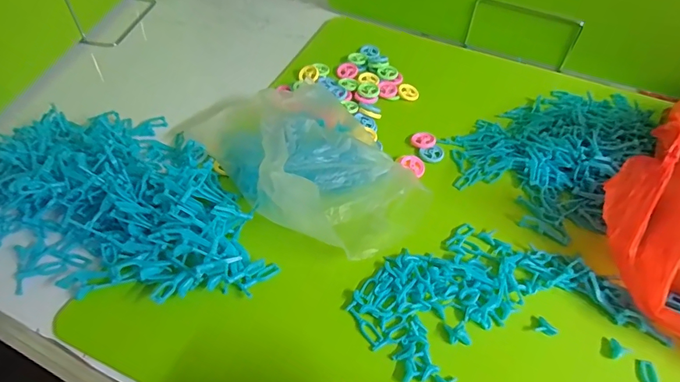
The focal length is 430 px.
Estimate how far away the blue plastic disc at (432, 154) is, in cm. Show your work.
Edges: (417, 154), (444, 154)
Physical size ~ 3.2 cm
Size in the image = 444 - 417 = 27 px
Depth = focal length * physical size / size in the image = 430 * 3.2 / 27 = 51.0 cm
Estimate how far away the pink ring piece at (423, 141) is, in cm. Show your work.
Edges: (409, 140), (436, 140)
Physical size ~ 3.3 cm
Size in the image = 436 - 409 = 27 px
Depth = focal length * physical size / size in the image = 430 * 3.3 / 27 = 52.6 cm
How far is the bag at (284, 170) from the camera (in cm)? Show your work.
Edges: (225, 99), (392, 245)
Physical size ~ 24.0 cm
Size in the image = sqrt((392 - 225)**2 + (245 - 99)**2) = 222 px
Depth = focal length * physical size / size in the image = 430 * 24.0 / 222 = 46.5 cm
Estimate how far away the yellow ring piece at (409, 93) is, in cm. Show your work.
Edges: (397, 93), (419, 93)
Physical size ~ 2.9 cm
Size in the image = 419 - 397 = 22 px
Depth = focal length * physical size / size in the image = 430 * 2.9 / 22 = 56.7 cm
